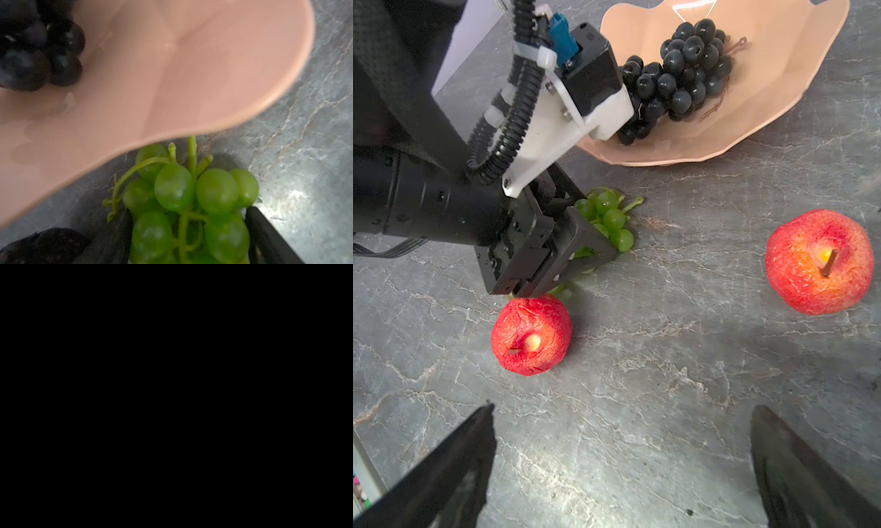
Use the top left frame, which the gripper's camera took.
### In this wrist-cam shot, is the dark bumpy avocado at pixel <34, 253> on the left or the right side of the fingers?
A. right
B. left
B. left

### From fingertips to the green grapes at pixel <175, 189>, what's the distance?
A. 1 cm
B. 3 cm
B. 3 cm

